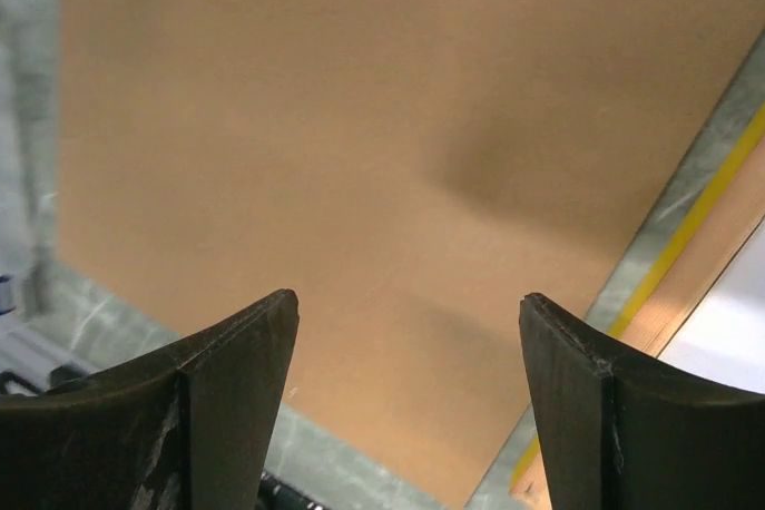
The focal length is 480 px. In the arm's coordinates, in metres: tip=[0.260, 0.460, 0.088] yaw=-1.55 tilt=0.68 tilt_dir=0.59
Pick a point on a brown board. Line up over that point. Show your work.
Brown board: at (388, 143)
Going straight down, the gripper lands at: (479, 237)
Gap right in the image ≈ -0.042 m
Gap up in the image ≈ 0.039 m
Image right, in the arm's axes = (cos(yaw), sin(yaw)) = (cos(-1.55), sin(-1.55)) = (0.021, -1.000)
Image up, in the arm's axes = (-sin(yaw), cos(yaw)) = (1.000, 0.021)
Move = gap right × image right + gap up × image up = -0.042 × (0.021, -1.000) + 0.039 × (1.000, 0.021) = (0.038, 0.043) m
Goal = tip + move = (0.260, 0.460) + (0.038, 0.043) = (0.298, 0.503) m
Distance to move = √(0.038² + 0.043²) = 0.057 m
Lined up to begin with (within 0.02 m)? 0.057 ≥ 0.02, so no
